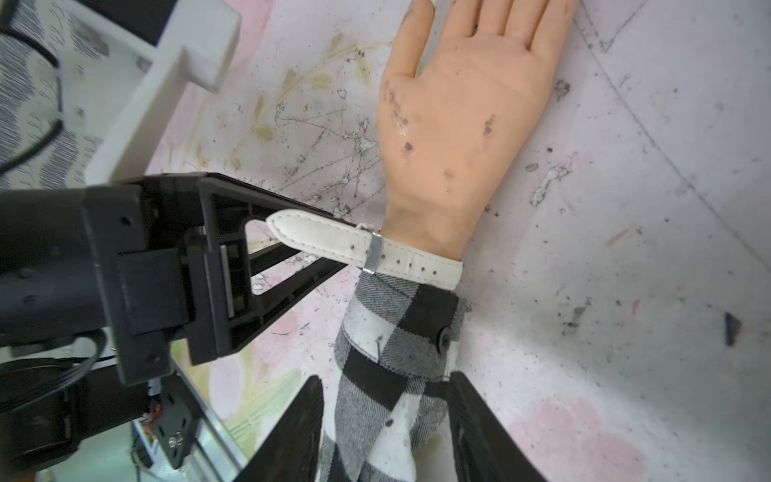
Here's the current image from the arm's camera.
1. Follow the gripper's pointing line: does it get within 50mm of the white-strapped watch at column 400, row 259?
yes
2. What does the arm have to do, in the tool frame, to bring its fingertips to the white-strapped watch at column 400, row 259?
right 8mm, up 26mm, forward 40mm
